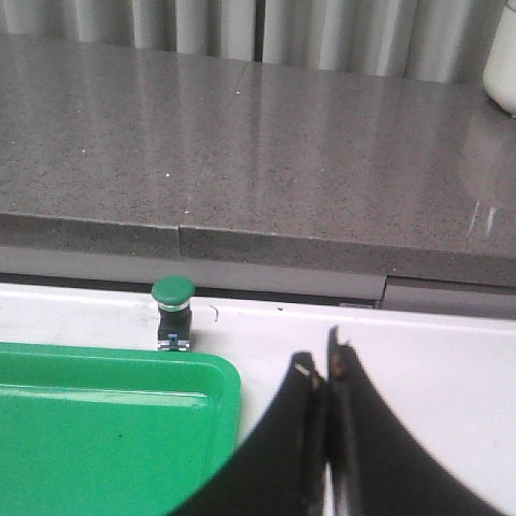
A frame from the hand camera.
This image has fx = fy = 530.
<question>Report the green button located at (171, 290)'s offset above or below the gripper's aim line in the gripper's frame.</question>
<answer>13.9 centimetres down</answer>
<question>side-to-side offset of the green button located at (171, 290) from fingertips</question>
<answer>13.7 centimetres left</answer>
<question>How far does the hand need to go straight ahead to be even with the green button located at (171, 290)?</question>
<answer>About 34.2 centimetres</answer>
